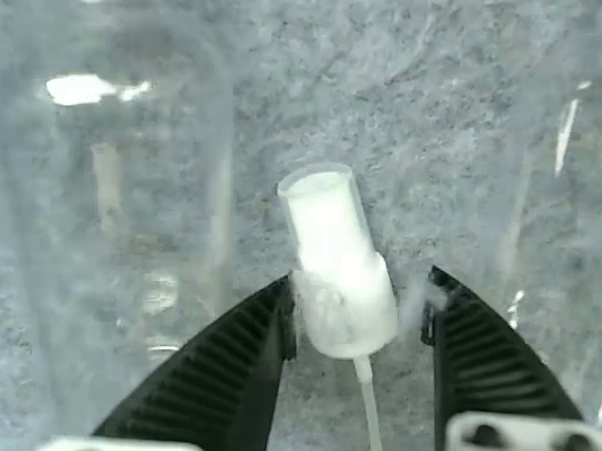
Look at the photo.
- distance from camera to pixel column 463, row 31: 10.5 cm
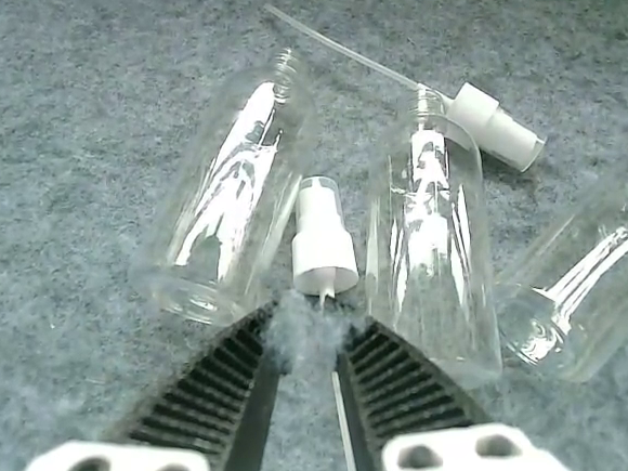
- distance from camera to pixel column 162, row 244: 15.4 cm
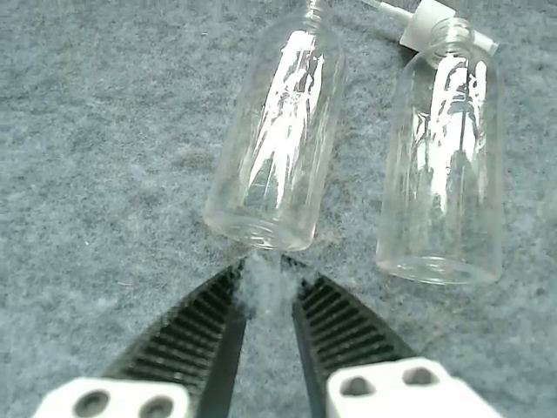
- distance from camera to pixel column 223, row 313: 10.9 cm
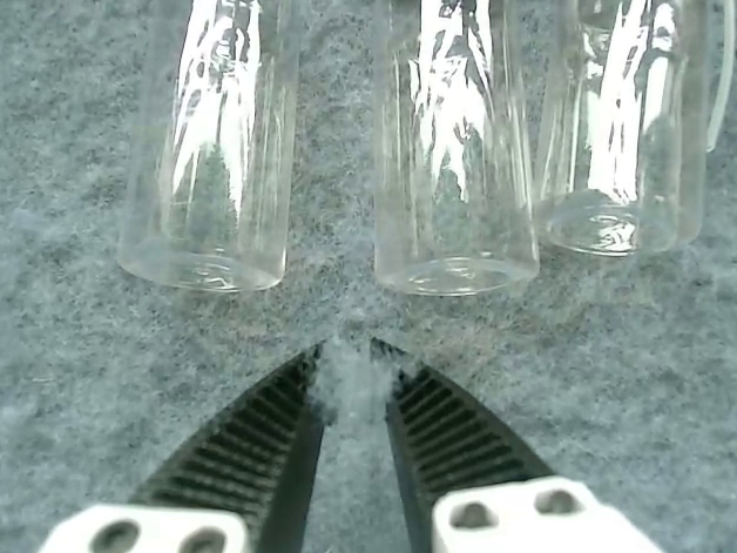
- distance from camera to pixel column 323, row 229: 16.2 cm
